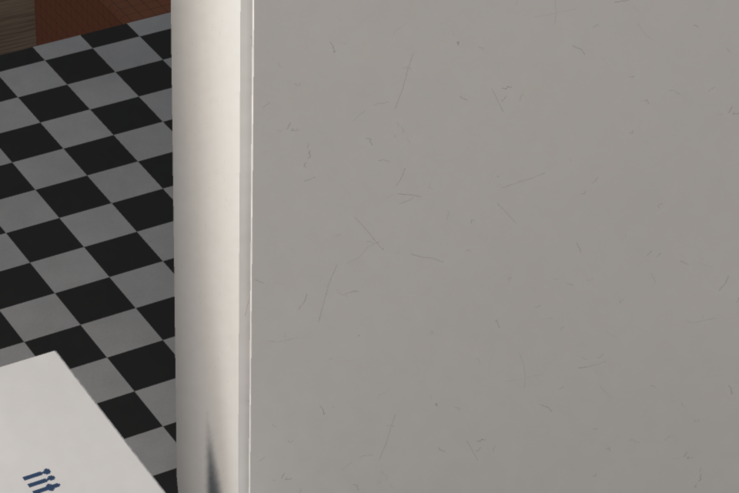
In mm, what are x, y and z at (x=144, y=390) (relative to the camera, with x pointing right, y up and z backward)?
(-90, -58, -1027)

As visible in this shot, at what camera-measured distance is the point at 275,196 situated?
57.0 cm

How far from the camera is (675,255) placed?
593 millimetres

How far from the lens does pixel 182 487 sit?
940 millimetres

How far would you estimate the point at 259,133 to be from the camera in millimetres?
560

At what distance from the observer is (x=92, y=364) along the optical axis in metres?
1.04

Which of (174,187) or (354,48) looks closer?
(354,48)

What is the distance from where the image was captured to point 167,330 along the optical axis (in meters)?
1.06

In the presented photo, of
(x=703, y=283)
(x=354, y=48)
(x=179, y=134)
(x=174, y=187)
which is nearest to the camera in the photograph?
(x=354, y=48)

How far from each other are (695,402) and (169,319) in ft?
1.56

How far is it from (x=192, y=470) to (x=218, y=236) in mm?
208

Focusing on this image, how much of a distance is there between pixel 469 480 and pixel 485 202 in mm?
81

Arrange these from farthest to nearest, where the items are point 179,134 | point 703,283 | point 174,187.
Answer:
point 174,187
point 179,134
point 703,283

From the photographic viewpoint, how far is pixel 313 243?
579mm

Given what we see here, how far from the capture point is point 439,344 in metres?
0.60

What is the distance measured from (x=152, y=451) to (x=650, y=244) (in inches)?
17.30

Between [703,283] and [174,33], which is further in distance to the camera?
[174,33]

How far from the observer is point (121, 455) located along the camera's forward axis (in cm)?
66.4

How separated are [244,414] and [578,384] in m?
0.08

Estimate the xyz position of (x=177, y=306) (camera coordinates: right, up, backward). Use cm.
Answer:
(-6.8, -2.1, -91.5)

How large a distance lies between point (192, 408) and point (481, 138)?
0.958 ft

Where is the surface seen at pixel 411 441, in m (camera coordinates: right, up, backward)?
(0.010, -0.047, -0.615)

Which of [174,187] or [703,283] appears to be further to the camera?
[174,187]
